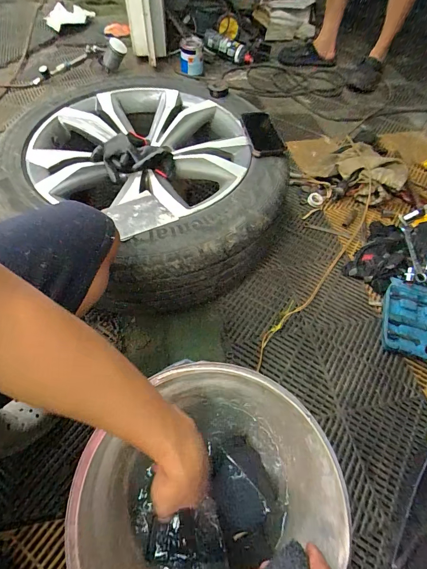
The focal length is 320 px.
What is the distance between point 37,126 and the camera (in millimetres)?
769

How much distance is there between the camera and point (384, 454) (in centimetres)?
63.6

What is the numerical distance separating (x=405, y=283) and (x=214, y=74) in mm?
1277

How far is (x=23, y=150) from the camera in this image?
753 mm

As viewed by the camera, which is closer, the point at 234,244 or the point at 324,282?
the point at 234,244

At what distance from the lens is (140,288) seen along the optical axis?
26.05 inches

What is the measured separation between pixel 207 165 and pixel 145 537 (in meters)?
0.728

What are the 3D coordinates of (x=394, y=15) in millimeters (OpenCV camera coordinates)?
(692, -1032, 1225)

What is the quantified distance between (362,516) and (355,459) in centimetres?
9.2

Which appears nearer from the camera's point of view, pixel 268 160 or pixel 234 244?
pixel 234 244

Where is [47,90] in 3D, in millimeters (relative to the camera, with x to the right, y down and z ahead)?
(-724, -843, 1390)

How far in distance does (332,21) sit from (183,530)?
1818 millimetres

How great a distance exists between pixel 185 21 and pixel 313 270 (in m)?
1.529

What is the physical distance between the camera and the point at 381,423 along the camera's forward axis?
67.1cm

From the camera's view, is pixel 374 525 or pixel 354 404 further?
pixel 354 404

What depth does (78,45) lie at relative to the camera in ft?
5.002

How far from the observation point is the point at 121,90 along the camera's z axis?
0.909 m

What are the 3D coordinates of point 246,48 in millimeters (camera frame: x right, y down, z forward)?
(163, -1154, 1558)

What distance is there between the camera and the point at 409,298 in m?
0.823

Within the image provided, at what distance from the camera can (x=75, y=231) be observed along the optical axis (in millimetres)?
452

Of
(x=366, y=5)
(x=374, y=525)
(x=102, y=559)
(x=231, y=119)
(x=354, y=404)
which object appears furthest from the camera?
(x=366, y=5)

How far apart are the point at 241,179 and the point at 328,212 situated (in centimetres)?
41.9

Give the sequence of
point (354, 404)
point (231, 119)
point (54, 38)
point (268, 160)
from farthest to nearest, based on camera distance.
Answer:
point (54, 38) > point (231, 119) > point (268, 160) > point (354, 404)
